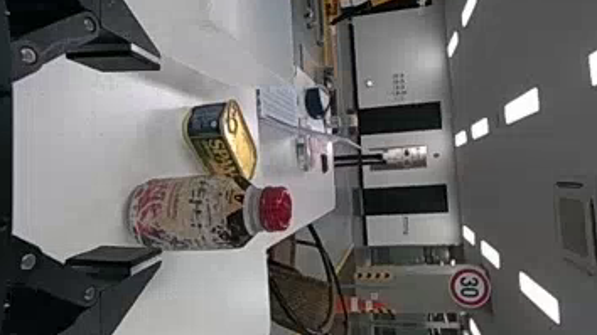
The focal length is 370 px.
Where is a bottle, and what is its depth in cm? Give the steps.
Position in the image: (193, 212)
Edges: (129, 212), (290, 212)
Apparent size = 290 − 129 = 161 px
Physical size ≈ 13.4 cm
Distance = focal length × physical size / apparent size = 370 × 13.4 / 161 = 30.8 cm
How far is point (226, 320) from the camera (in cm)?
46.9
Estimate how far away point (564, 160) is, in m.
3.498
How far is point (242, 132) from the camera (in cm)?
44.0
